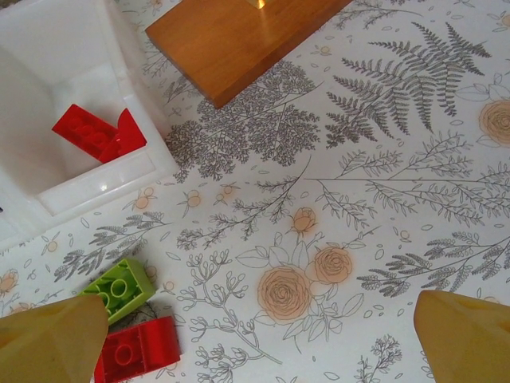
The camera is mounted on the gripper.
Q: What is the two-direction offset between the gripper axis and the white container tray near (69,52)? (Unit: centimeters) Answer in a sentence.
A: It's 18.3cm to the left and 6.8cm up in the gripper's frame.
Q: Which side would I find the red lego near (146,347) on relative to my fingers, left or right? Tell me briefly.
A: The red lego near (146,347) lies to the gripper's left.
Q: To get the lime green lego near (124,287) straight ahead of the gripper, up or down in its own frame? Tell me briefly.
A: The gripper should go down.
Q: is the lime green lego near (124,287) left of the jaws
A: Yes.
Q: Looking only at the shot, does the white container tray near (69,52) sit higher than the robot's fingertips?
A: Yes.
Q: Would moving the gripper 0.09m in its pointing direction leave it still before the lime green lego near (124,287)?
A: Yes.
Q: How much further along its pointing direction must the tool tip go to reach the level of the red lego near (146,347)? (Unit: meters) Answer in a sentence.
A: The red lego near (146,347) lies ahead of the gripper tips, along the gripper axis, by 0.078m.
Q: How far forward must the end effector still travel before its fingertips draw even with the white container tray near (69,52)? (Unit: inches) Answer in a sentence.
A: In the pointing direction, the distance still to close between the jaws and the white container tray near (69,52) is 10.3in.
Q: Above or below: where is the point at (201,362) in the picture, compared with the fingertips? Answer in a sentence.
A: The point at (201,362) appears below the fingertips in the picture.
